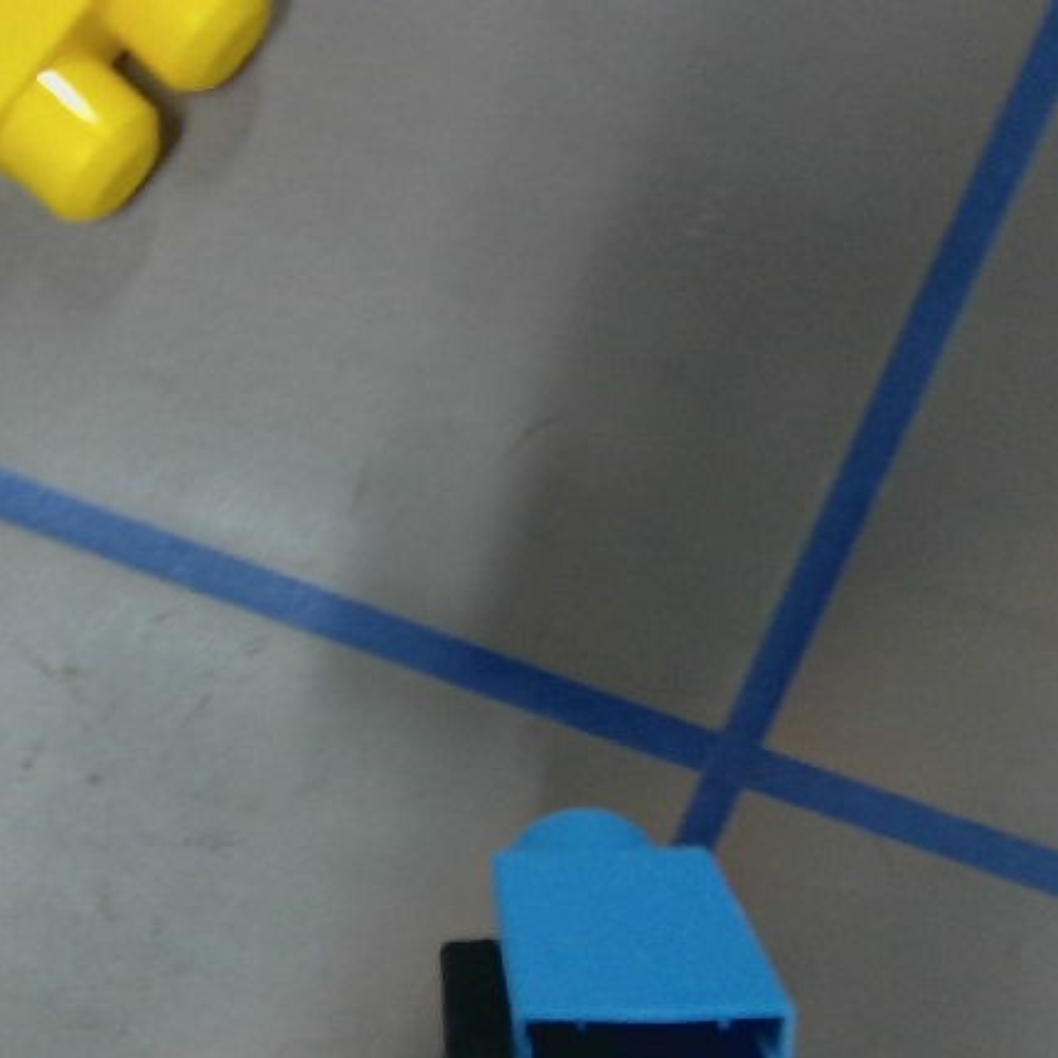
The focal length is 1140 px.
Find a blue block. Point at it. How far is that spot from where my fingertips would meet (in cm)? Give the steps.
Where the fingertips would meet: pixel (525, 1004), depth ≈ 16.0 cm
Blue block: pixel (631, 941), depth ≈ 12.7 cm
Forward = object depth − fingertip depth = 12.7 − 16.0 = -3.3 cm
Right of the fingertips ≈ 0.9 cm
Down from the fingertips ≈ -1.9 cm
Distance = √(forward² + right² + down²) = √((-3.3)² + 0.9² + (-1.9)²) = 3.9 cm
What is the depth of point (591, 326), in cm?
24.1
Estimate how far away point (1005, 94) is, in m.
0.234
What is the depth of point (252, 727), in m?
0.252
